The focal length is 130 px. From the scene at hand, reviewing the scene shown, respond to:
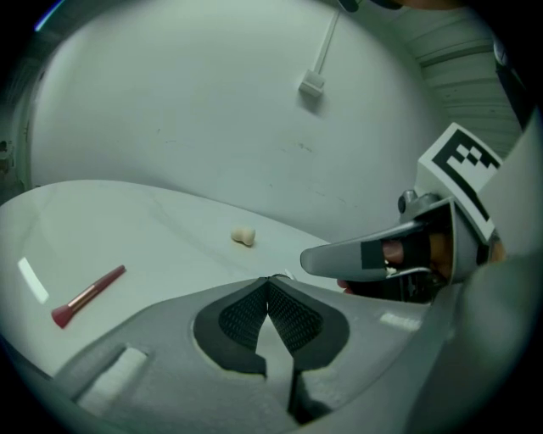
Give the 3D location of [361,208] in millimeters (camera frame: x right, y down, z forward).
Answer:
(490, -34, 603)

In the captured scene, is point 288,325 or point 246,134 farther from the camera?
point 246,134

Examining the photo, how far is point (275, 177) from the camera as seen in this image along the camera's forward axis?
491 millimetres

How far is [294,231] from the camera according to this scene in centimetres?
48.5

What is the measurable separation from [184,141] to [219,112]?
17.2 centimetres

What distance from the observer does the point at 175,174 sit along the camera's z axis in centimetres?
42.6

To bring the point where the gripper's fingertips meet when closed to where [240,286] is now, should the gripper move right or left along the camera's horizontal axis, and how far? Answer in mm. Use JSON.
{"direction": "left", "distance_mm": 31}

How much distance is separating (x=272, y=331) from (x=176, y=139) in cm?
62.6

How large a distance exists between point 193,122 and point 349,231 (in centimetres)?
88.3

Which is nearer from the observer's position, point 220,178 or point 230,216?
point 230,216

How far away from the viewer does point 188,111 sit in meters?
0.36

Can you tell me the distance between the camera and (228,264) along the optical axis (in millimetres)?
212

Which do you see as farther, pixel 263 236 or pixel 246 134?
pixel 246 134

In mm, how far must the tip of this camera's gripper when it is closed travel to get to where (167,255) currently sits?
187

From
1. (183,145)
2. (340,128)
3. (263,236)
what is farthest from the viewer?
(340,128)

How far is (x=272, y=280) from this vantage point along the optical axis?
0.10 metres

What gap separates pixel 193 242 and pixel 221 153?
0.35 metres

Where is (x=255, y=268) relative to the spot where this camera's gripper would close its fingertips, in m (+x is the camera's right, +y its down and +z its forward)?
(-0.036, 0.046, 0.119)

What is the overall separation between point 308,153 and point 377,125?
0.46 metres

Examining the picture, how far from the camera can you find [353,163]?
51.8cm

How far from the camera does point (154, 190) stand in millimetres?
368

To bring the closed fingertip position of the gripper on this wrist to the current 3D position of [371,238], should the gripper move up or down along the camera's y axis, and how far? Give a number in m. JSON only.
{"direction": "up", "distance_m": 0.037}

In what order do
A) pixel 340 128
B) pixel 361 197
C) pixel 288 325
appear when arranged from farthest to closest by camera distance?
1. pixel 361 197
2. pixel 340 128
3. pixel 288 325

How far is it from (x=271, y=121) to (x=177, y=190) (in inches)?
17.97

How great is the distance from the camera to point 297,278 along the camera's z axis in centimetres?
23.9

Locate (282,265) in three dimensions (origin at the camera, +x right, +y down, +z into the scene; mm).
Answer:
(27, 109, 264)

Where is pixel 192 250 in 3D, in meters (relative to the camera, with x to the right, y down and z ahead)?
(-0.142, 0.064, 0.207)
